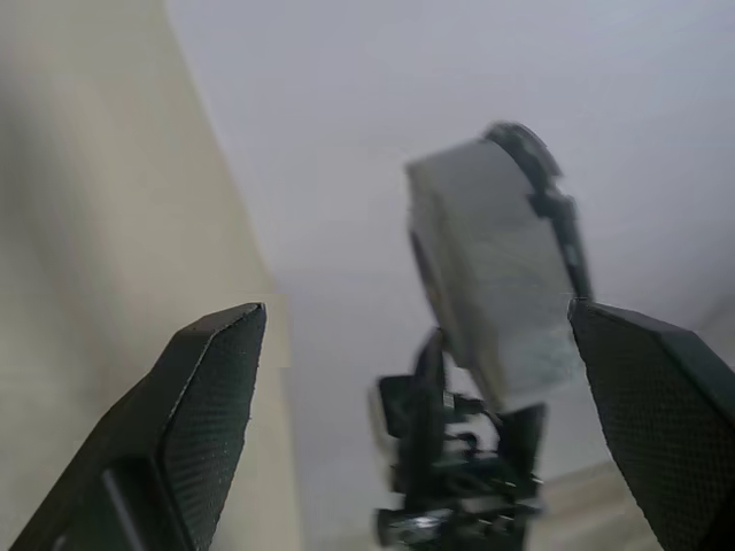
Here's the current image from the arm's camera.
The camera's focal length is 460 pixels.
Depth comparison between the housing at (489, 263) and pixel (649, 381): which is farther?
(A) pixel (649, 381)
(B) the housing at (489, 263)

B

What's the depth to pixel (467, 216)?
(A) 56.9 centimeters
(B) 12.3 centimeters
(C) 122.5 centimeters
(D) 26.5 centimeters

B

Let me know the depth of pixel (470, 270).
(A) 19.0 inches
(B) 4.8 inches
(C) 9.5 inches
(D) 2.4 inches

B

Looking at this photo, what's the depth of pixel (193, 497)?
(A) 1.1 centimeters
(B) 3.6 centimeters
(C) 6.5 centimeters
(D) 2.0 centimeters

C

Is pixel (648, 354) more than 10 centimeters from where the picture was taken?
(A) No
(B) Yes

A

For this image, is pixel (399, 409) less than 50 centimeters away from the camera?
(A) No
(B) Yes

B

